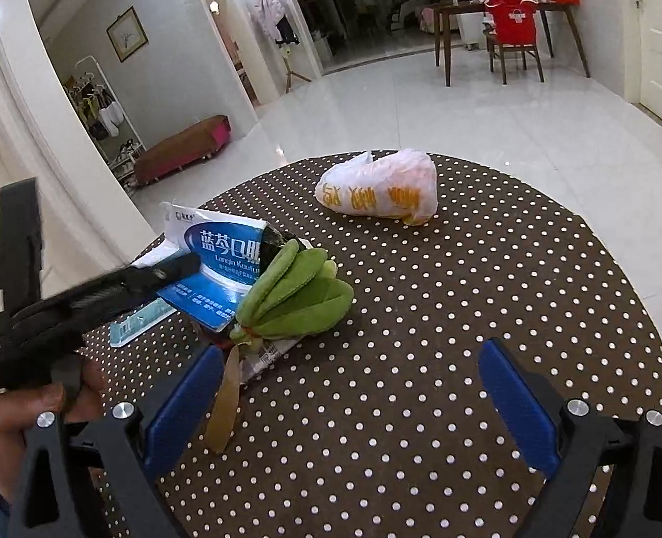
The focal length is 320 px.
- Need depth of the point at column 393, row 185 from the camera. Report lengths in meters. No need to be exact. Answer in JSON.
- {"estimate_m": 0.2}
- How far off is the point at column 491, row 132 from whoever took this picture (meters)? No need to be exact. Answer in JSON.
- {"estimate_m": 1.6}
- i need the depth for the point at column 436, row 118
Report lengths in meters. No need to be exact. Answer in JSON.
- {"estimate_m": 1.9}
